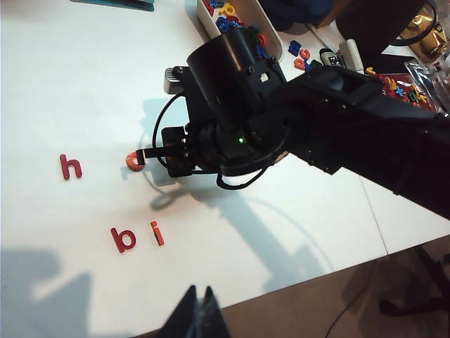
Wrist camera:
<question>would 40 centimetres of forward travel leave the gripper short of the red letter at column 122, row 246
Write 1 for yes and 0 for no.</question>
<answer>0</answer>
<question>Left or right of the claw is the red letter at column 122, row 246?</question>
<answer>Left</answer>
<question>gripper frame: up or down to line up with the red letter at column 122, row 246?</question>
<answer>Down</answer>
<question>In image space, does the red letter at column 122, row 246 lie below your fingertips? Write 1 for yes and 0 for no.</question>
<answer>0</answer>
